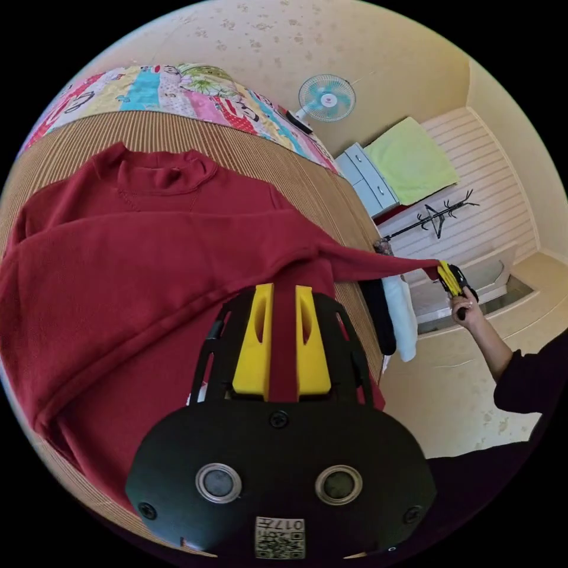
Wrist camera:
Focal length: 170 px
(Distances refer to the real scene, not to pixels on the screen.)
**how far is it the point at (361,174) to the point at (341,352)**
220.6 cm.

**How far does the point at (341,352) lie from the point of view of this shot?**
7.6 cm.

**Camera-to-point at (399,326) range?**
48.1 cm.

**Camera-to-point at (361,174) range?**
155.2 cm.

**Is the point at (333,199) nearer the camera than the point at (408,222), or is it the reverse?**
The point at (333,199).

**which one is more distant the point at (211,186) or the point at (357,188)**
The point at (357,188).

